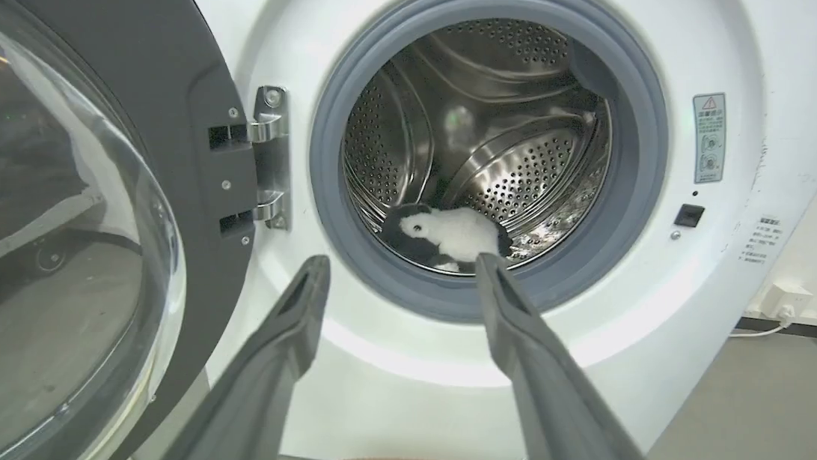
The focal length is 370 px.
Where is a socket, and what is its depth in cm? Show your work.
Location: (788, 294)
Endpoints: (773, 318), (796, 284)
Span in pixels = sqrt((796 - 773)^2 + (318 - 284)^2) = 41 px
Physical span ≈ 10.9 cm
Depth = focal length * physical span / span in pixels = 370 * 10.9 / 41 = 98.4 cm
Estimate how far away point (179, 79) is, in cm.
24.5
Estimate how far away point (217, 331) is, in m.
0.347
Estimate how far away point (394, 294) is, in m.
0.426
